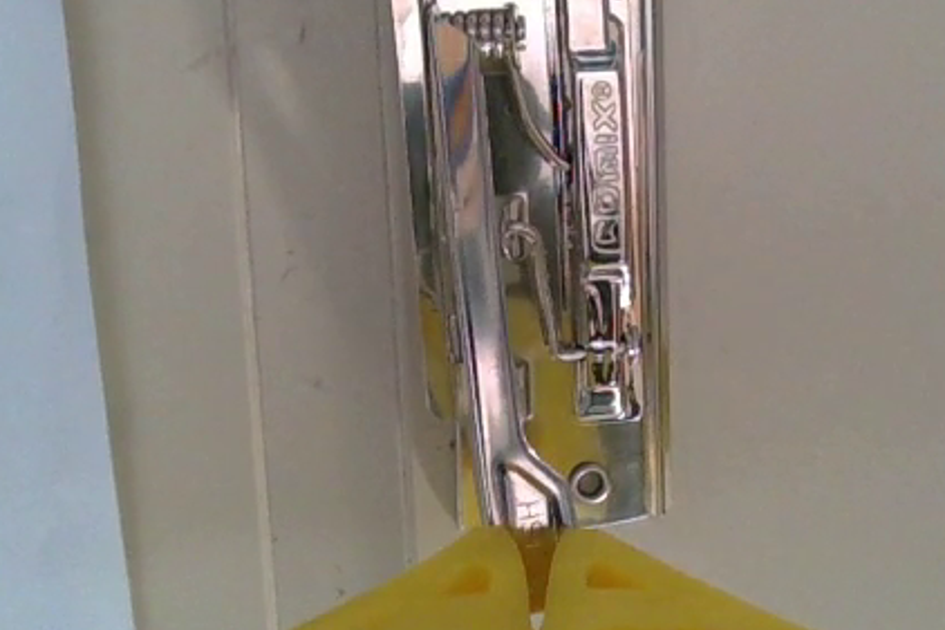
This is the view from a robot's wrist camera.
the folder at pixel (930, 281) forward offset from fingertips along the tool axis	4.1 centimeters
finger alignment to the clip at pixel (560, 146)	0.2 centimeters to the right, 3.7 centimeters up
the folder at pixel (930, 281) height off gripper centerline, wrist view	1.5 centimeters up
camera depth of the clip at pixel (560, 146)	10.8 centimeters
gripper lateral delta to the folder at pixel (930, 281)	5.5 centimeters to the right
